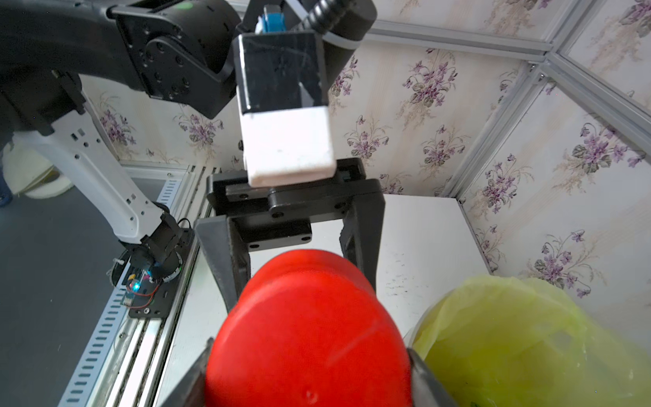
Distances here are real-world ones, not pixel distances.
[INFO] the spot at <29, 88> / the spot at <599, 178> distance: 82.7 cm
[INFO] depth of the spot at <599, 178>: 49.6 cm
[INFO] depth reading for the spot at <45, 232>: 55.2 cm
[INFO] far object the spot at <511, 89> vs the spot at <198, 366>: The spot at <511, 89>
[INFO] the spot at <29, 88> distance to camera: 25.5 cm
